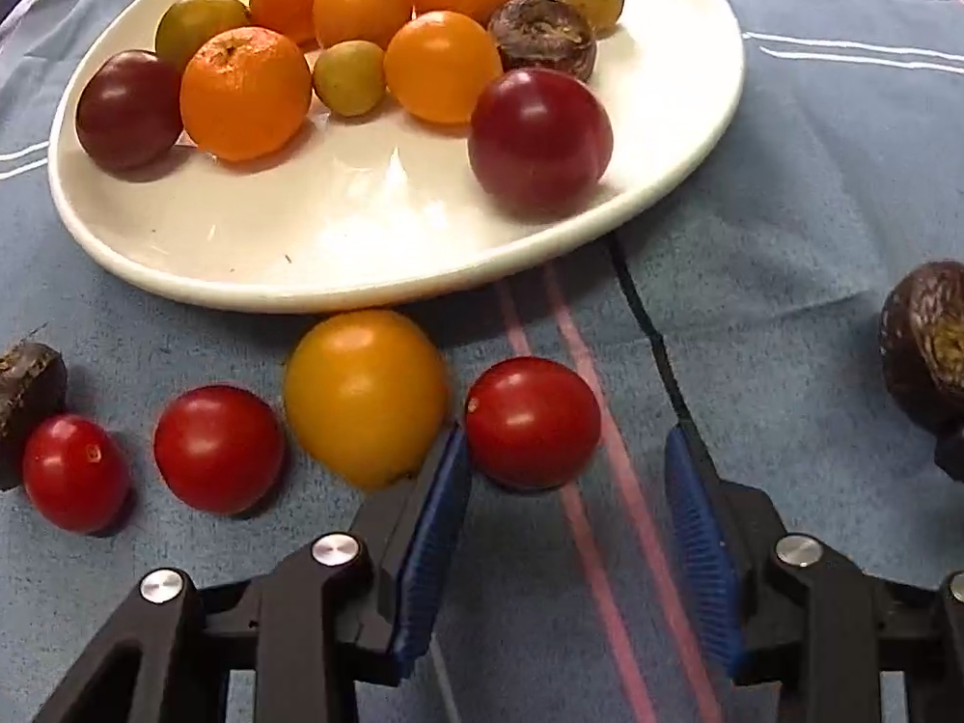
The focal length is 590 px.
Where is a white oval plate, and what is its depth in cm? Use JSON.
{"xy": [364, 212], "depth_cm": 16.4}
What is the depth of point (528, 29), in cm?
18.5
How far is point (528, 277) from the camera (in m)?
0.163
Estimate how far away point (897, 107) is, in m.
0.228
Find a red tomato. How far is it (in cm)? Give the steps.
Position in the image: (530, 417)
Endpoints: (465, 423), (600, 423)
Apparent size = 600 - 465 = 135 px
Physical size: about 2.7 cm
Distance = focal length * physical size / apparent size = 590 * 2.7 / 135 = 11.8 cm
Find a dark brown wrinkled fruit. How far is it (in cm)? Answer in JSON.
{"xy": [959, 360], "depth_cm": 10.1}
